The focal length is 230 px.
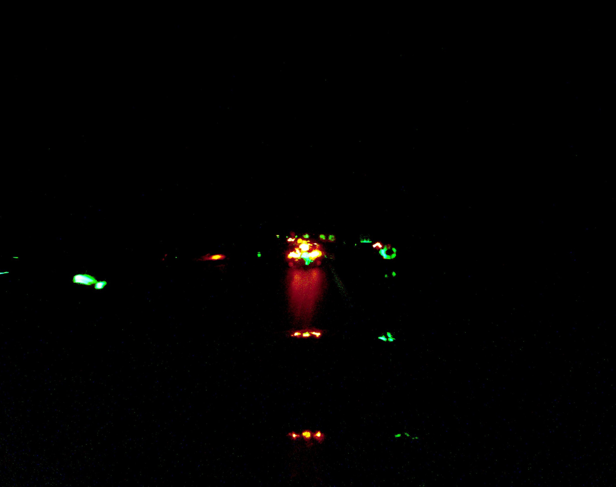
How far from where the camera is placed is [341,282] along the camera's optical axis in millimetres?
8831

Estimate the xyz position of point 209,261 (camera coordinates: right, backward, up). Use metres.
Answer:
(-4.11, -9.23, -0.75)

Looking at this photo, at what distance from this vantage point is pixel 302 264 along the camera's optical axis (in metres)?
14.4

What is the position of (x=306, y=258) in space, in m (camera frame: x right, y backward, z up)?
(-0.35, -14.50, -1.00)

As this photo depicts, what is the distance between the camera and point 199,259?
8388 millimetres

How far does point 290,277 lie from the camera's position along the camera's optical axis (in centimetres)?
1070

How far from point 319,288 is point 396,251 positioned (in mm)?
12381

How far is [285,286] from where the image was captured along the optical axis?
27.5 feet

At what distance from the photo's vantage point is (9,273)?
3.21 m

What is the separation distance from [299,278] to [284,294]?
11.2 ft

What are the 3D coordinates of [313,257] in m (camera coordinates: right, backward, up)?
(0.05, -14.47, -0.93)

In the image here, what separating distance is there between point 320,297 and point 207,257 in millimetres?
4844

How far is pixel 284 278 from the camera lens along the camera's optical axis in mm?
10406

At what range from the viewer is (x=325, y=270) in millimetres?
13103

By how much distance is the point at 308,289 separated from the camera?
7.51m
